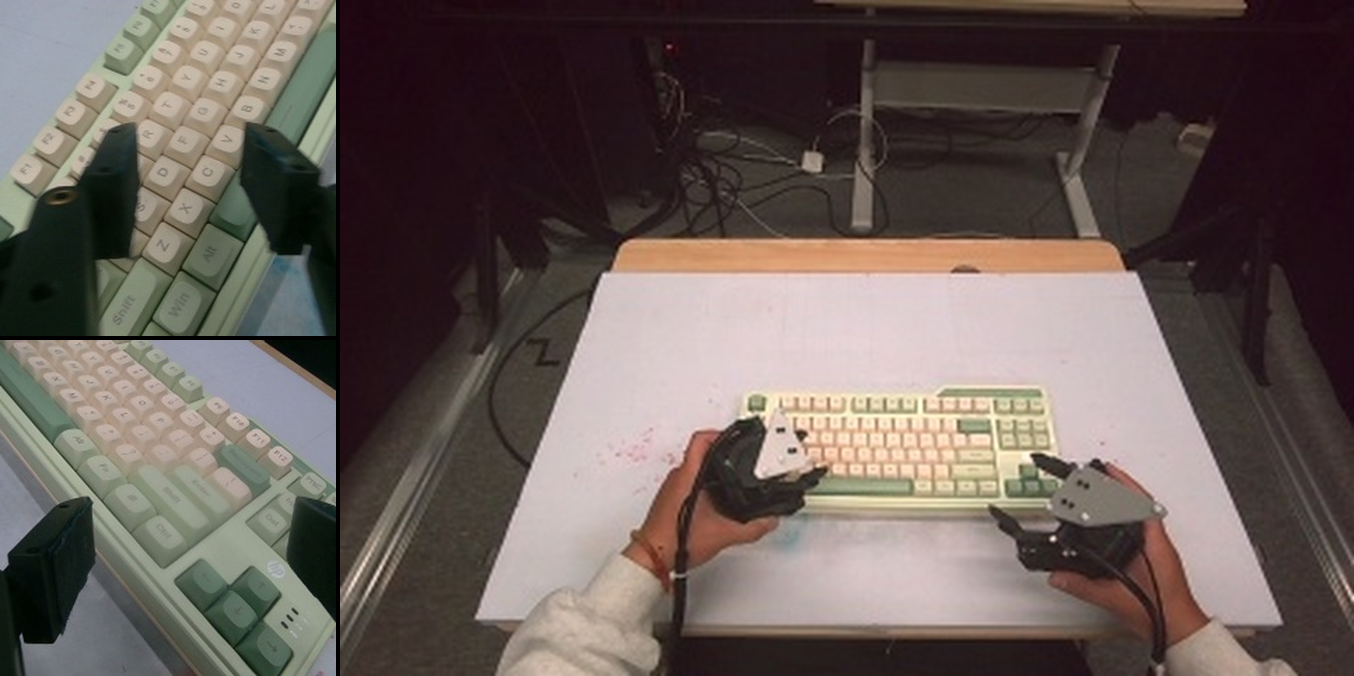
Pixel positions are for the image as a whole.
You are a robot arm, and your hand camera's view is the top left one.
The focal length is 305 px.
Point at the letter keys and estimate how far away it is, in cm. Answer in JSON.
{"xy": [187, 140], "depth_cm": 14.7}
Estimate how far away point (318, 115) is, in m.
0.145
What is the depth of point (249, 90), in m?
0.153
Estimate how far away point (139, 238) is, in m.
0.136
